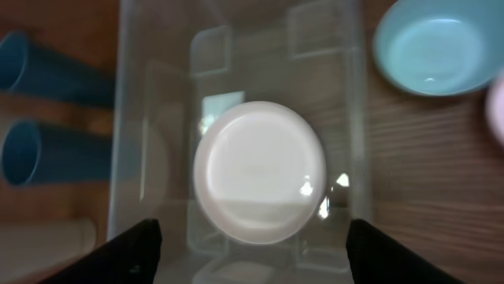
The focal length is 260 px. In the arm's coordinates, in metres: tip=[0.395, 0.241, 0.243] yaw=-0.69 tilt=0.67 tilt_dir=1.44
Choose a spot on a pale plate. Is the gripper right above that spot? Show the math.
Pale plate: pixel (260, 172)
Going straight down, the gripper lands at: (328, 192)
Error right in the image ~ -0.086 m
Error up in the image ~ 0.025 m
Image right, in the arm's axes = (cos(yaw), sin(yaw)) = (cos(-0.69), sin(-0.69)) = (0.771, -0.637)
Image up, in the arm's axes = (-sin(yaw), cos(yaw)) = (0.637, 0.771)
Move = error right * image right + error up * image up = -0.086 * (0.771, -0.637) + 0.025 * (0.637, 0.771) = (-0.050, 0.074) m
New position = tip + move = (0.395, 0.241) + (-0.050, 0.074) = (0.345, 0.315) m
Distance to move = sqrt((-0.050)**2 + 0.074**2) = 0.089 m
Lined up (within 0.02 m)? 0.089 >= 0.02, so no
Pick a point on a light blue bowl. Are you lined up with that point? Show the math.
Light blue bowl: pixel (438, 44)
Going straight down, the gripper lands at: (328, 192)
Error right in the image ~ 0.130 m
Error up in the image ~ 0.174 m
Image right, in the arm's axes = (cos(yaw), sin(yaw)) = (cos(-0.69), sin(-0.69)) = (0.771, -0.637)
Image up, in the arm's axes = (-sin(yaw), cos(yaw)) = (0.637, 0.771)
Move = error right * image right + error up * image up = 0.130 * (0.771, -0.637) + 0.174 * (0.637, 0.771) = (0.211, 0.051) m
New position = tip + move = (0.395, 0.241) + (0.211, 0.051) = (0.606, 0.292) m
Distance to move = sqrt(0.211**2 + 0.051**2) = 0.217 m
Lined up (within 0.02 m)? 0.217 >= 0.02, so no
